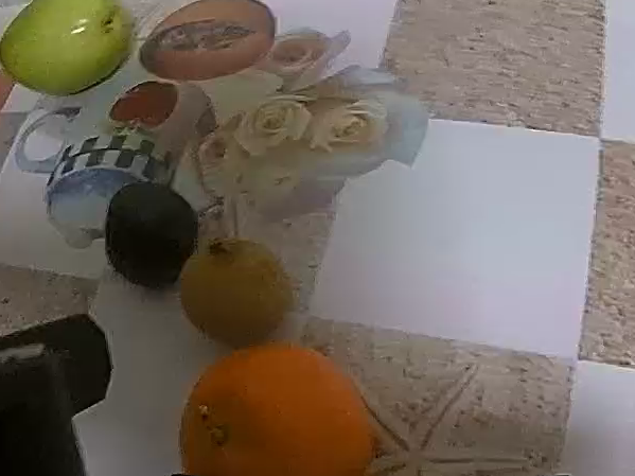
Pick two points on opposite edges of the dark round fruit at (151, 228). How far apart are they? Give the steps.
Real span ≈ 2.8 cm
Edge pixels: (141, 287), (160, 183)
Apparent span = √((160 - 141)² + (287 - 183)²) = 106 px
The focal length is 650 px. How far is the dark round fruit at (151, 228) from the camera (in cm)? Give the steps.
Distance = focal length × real span / apparent span = 650 × 2.8 / 106 = 17.2 cm
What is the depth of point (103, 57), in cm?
19.6
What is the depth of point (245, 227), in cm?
17.8
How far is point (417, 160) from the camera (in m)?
0.173
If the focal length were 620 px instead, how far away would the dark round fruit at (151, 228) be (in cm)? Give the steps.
Distance = focal length × real span / apparent span = 620 × 2.8 / 106 = 16.4 cm
